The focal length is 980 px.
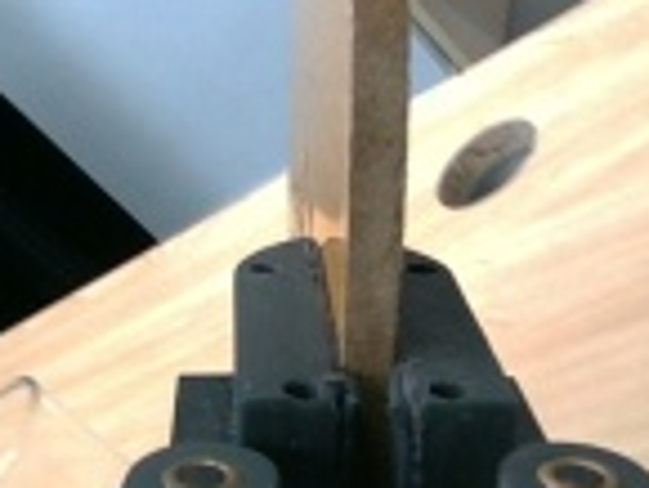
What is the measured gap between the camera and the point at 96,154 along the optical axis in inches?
77.29

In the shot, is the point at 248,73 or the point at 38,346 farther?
the point at 248,73

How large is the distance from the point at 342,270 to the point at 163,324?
0.461 meters

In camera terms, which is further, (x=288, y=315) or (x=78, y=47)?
(x=78, y=47)

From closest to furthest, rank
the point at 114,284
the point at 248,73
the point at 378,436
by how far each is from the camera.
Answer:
the point at 378,436
the point at 114,284
the point at 248,73

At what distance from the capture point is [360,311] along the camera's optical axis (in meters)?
0.088

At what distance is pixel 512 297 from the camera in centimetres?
34.7

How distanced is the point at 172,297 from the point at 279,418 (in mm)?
485

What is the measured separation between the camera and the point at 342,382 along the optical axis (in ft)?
0.280

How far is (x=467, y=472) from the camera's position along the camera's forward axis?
3.24 inches

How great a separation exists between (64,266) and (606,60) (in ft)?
4.915

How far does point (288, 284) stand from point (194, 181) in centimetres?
187.9

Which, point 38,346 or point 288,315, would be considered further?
point 38,346

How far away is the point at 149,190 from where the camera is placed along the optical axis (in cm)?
200.0

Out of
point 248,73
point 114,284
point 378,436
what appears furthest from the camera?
point 248,73

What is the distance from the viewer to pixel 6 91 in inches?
74.57

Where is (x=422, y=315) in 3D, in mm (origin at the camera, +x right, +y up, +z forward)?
(10, -7, 100)

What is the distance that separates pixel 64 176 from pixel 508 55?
1.357 metres

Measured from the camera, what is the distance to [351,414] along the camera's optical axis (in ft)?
0.280

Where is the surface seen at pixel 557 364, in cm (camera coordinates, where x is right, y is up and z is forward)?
(7.2, -3.8, 31.0)

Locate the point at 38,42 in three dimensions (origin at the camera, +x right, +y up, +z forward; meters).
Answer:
(-0.544, 0.381, 1.811)

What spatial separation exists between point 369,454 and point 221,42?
67.47 inches

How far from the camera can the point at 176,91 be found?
1.830 m
